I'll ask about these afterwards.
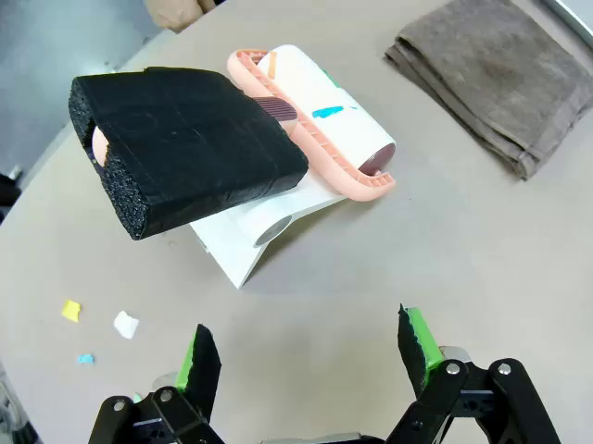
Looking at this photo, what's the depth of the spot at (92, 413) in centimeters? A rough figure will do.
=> 25
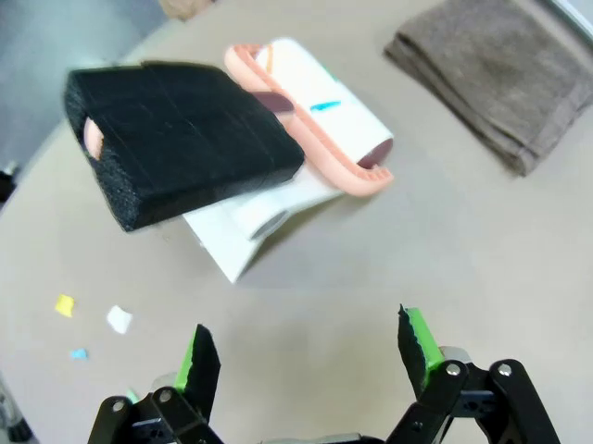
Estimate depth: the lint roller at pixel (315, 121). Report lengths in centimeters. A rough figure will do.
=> 18
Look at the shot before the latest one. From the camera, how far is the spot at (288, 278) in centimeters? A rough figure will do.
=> 24
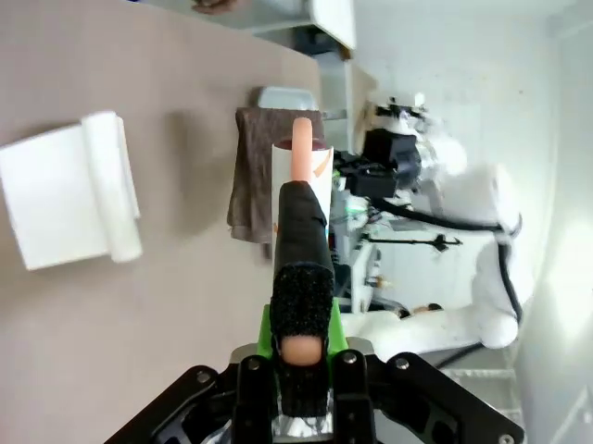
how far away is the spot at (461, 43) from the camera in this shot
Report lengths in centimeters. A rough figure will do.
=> 275
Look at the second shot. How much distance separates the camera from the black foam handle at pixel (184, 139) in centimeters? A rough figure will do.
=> 11
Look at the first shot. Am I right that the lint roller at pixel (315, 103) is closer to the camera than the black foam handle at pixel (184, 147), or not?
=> No
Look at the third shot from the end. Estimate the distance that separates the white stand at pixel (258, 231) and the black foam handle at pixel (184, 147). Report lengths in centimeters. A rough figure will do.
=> 6
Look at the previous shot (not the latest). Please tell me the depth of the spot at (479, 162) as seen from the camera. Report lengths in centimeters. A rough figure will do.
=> 23
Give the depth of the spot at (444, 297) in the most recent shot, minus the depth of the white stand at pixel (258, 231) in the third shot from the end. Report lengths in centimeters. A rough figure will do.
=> 362
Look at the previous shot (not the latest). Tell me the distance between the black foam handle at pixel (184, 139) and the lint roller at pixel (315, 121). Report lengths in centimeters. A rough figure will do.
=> 9
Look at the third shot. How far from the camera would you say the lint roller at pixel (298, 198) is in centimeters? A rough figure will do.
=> 14
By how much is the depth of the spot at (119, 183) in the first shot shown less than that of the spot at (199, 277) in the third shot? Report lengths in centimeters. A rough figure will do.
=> 35
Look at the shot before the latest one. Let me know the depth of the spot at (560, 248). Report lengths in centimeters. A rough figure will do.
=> 22
